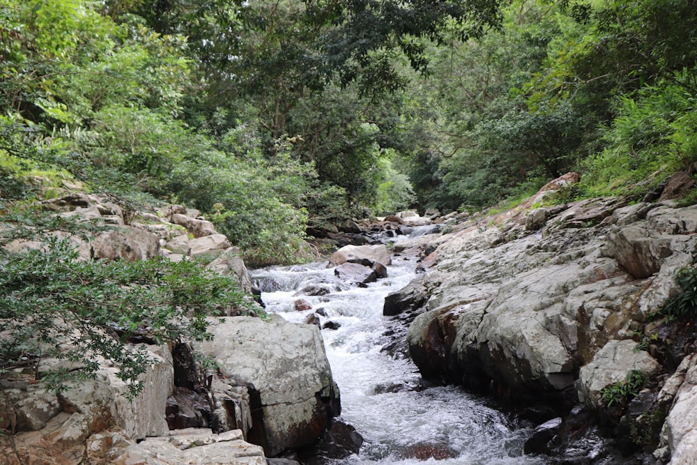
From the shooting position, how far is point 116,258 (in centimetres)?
554

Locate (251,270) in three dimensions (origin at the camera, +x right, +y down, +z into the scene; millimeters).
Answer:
(-3029, 1172, 13906)

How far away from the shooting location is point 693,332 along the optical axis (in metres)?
3.93

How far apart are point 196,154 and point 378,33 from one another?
8615 millimetres

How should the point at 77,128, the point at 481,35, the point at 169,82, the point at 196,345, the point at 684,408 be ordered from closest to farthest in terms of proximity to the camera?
1. the point at 684,408
2. the point at 196,345
3. the point at 481,35
4. the point at 77,128
5. the point at 169,82

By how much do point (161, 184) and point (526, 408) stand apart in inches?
328

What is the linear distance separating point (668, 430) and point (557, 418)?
1.89 m

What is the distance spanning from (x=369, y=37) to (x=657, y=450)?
4540 mm

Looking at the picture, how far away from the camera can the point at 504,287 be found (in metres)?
6.96

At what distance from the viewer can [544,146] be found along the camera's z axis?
512 inches

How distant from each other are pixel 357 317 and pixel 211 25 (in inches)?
259

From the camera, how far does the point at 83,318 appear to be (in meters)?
2.84

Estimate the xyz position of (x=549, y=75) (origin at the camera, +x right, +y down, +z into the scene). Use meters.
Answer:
(2.50, -1.95, 5.55)

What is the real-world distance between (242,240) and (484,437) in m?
8.57

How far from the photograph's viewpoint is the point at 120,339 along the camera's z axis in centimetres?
326

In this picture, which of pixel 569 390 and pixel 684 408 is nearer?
pixel 684 408

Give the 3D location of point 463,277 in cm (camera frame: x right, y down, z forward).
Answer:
(228, 88, 884)

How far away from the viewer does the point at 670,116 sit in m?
7.04

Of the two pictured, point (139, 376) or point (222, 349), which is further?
point (222, 349)

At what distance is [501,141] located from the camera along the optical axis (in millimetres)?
13484

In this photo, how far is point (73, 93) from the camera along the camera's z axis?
9906 mm

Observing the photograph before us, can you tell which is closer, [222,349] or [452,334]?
[222,349]

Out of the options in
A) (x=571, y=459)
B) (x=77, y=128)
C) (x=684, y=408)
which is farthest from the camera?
(x=77, y=128)
